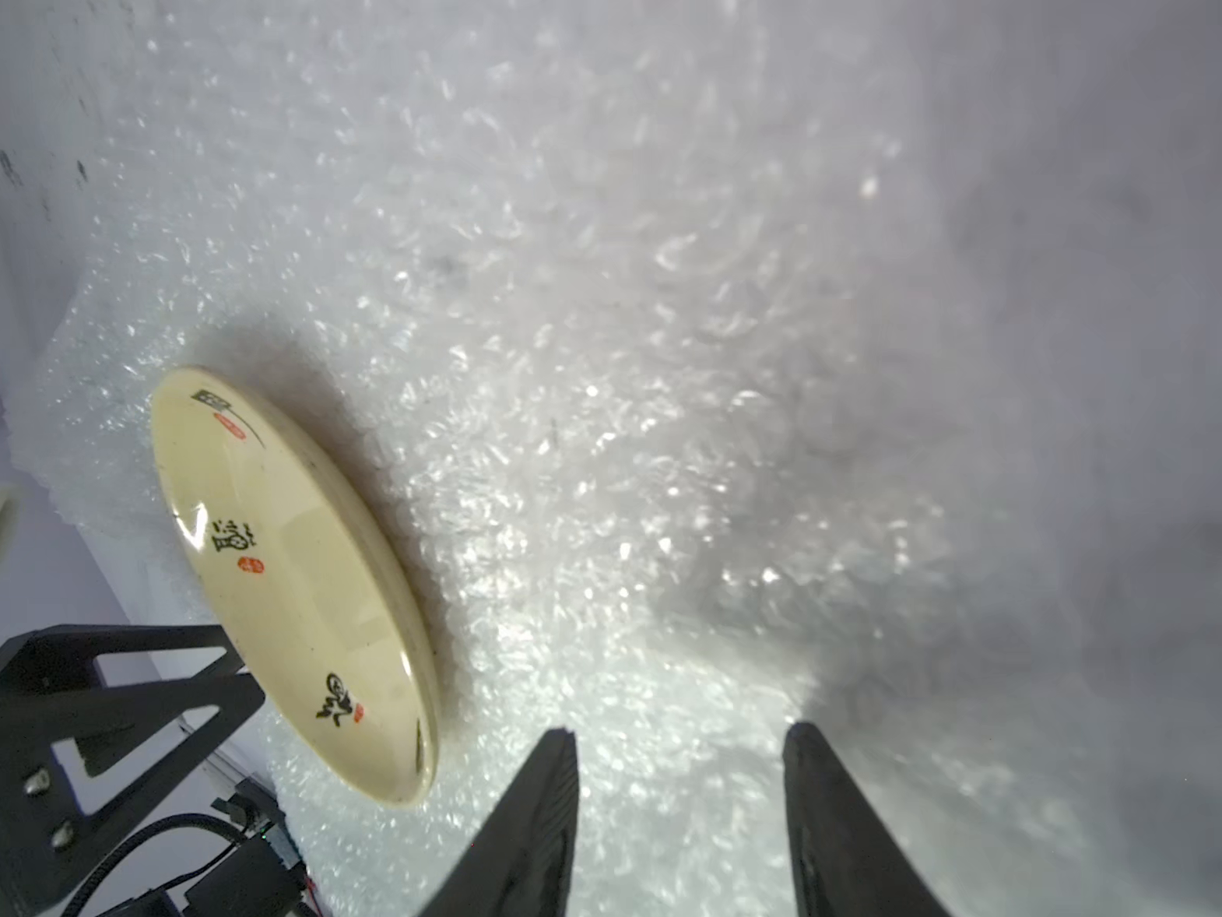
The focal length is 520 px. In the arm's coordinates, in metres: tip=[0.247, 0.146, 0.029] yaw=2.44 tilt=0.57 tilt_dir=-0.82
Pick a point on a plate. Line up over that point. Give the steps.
Plate: pixel (285, 581)
Spot straight below the gripper: (726, 684)
Gap right in the image ≈ -0.174 m
Gap up in the image ≈ -0.032 m, after correcting for the viewing angle (in raw pixels, the point is above the landing spot)
Image right, in the arm's axes = (cos(yaw), sin(yaw)) = (cos(2.44), sin(2.44)) = (-0.764, 0.645)
Image up, in the arm's axes = (-sin(yaw), cos(yaw)) = (-0.645, -0.764)
Move = gap right × image right + gap up × image up = -0.174 × (-0.764, 0.645) + (-0.032) × (-0.645, -0.764) = (0.154, -0.088) m
Target = tip + move = (0.247, 0.146) + (0.154, -0.088) = (0.401, 0.058) m
Length of the move = √(0.154² + (-0.088)²) = 0.177 m
Already lined up (within 0.02 m)? 0.177 ≥ 0.02, so no
